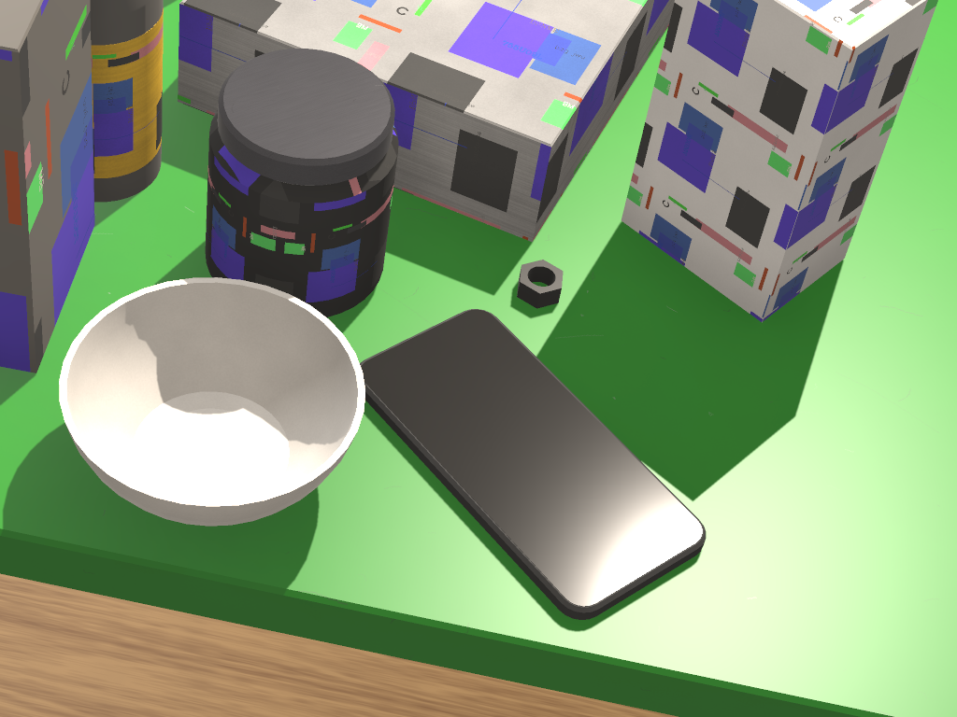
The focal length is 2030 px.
[request] What depth does the camera see the jar @ (302, 177) at, in mm? Roughly is fine. Answer in JSON.
[reply] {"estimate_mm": 834}
[request] Could you estimate how far the phone @ (531, 463) is from the camera, in mm? Roughly is fine. Answer in JSON.
[reply] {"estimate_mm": 851}
[request] Distance of the nut @ (542, 275) from the lens, in mm? Roughly is fine. Answer in JSON.
[reply] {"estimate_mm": 932}
[request] Which has the larger depth value, the spot at (178, 624) or the bowl @ (211, 399)? Answer in JSON.
[reply] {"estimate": "spot at (178, 624)"}
[request] Distance of the spot at (130, 399) from the lens, in mm? Roughly is fine. Answer in JSON.
[reply] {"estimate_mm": 844}
[request] How far does the camera sit from the spot at (192, 406), in mm? Roughly is fine. Answer in JSON.
[reply] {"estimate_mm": 854}
